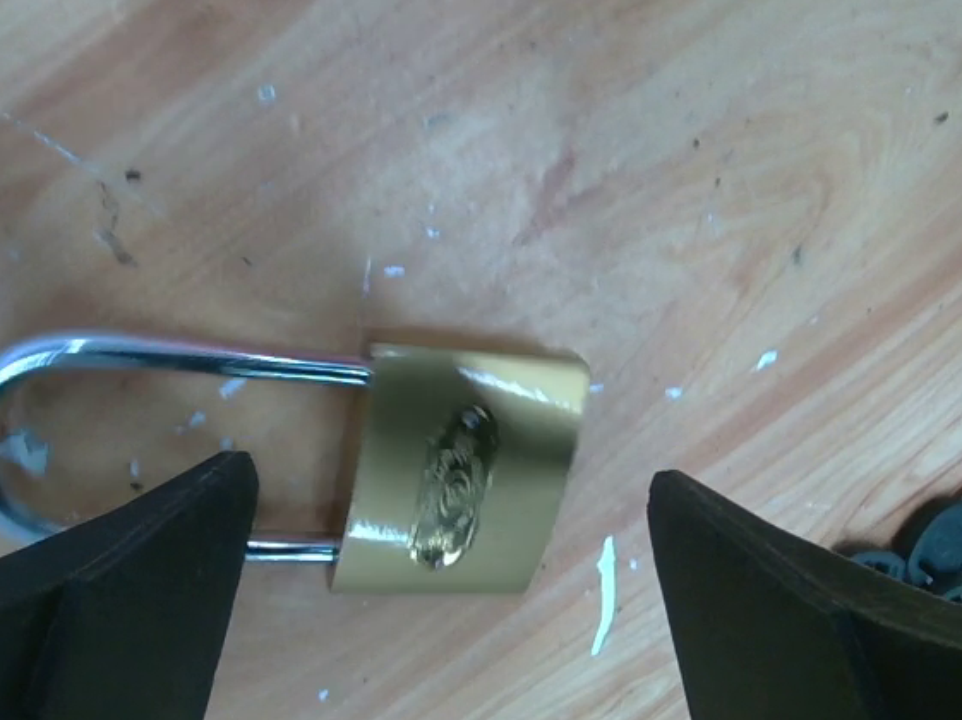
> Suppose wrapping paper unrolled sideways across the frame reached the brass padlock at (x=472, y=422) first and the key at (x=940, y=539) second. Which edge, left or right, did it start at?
left
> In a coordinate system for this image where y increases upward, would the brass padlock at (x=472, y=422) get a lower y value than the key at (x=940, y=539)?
no
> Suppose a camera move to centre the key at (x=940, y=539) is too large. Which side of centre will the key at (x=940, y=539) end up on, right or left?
left
